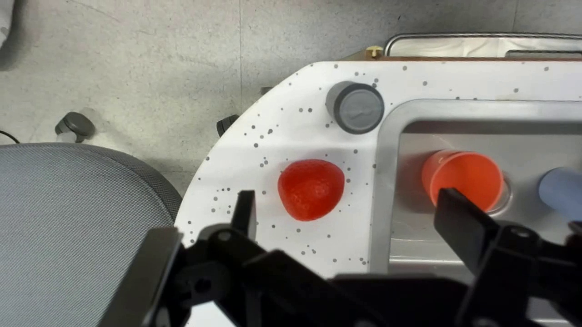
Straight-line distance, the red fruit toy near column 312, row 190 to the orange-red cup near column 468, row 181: 0.162 meters.
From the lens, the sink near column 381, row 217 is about 0.245 meters away.
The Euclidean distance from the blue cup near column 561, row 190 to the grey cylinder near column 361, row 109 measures 0.229 meters.
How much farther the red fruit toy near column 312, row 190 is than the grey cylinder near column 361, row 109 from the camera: 0.032 meters.
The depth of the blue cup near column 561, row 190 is 0.287 meters.
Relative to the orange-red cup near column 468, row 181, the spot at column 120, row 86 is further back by 0.492 meters.
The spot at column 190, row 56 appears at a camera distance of 0.760 meters.
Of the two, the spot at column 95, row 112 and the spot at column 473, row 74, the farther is the spot at column 95, row 112.
